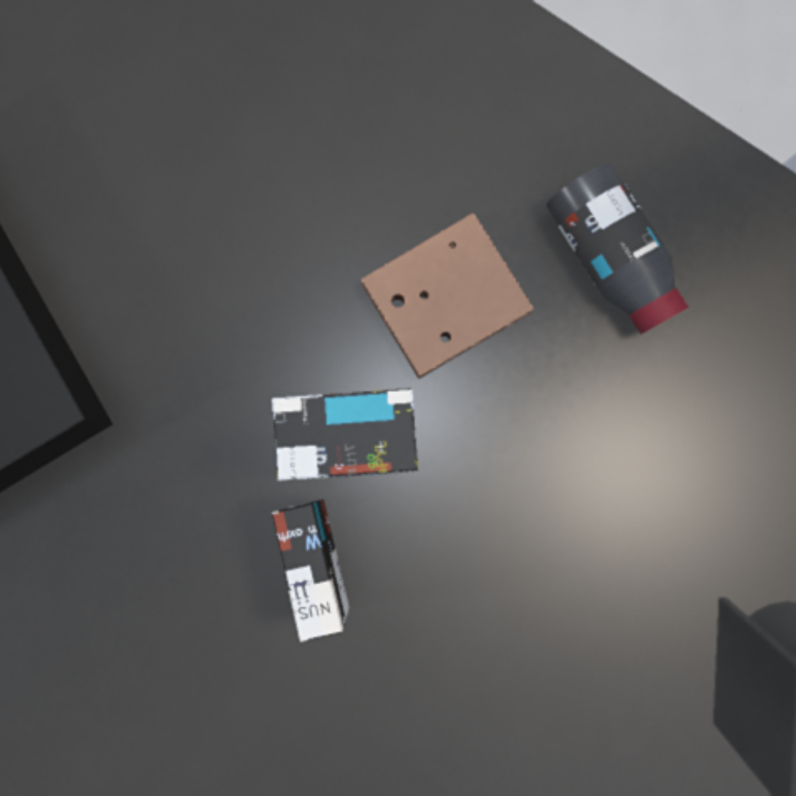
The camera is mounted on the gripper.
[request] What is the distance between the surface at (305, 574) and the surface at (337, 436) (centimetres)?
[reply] 12.2 centimetres
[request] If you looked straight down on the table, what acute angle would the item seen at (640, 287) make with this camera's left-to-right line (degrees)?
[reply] 60°
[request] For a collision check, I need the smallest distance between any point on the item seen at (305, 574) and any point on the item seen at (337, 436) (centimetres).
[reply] 1.3 centimetres
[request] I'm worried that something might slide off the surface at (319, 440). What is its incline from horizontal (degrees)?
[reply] 0°
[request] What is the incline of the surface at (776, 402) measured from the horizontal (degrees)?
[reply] 0°
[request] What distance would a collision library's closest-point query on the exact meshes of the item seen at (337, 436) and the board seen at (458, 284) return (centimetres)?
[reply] 2.6 centimetres
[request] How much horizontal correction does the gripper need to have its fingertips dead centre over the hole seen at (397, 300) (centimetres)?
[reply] 12.7 centimetres
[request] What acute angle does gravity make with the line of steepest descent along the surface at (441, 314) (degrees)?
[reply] 90°
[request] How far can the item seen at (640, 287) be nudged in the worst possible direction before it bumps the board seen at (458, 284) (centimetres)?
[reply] 3.8 centimetres
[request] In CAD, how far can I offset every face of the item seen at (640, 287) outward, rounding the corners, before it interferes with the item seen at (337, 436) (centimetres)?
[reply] 13.6 centimetres
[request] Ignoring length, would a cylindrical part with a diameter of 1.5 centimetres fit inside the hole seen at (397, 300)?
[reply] No
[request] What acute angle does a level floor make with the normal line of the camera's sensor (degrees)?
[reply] 85°
